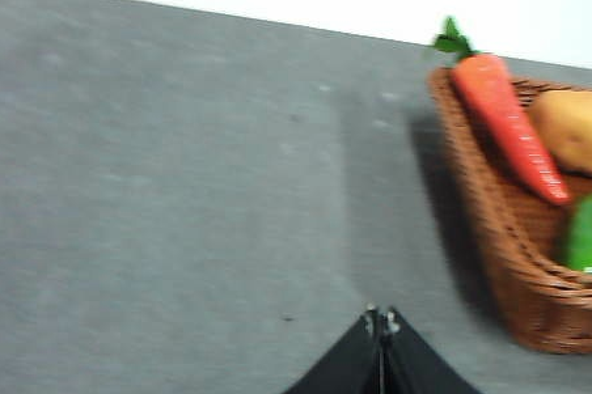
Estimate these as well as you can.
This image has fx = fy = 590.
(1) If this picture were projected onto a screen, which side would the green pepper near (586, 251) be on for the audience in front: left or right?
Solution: right
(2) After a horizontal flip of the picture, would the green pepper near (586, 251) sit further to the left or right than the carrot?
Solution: left
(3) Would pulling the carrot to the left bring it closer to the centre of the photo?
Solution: yes
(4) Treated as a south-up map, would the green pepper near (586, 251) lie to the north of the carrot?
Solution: yes
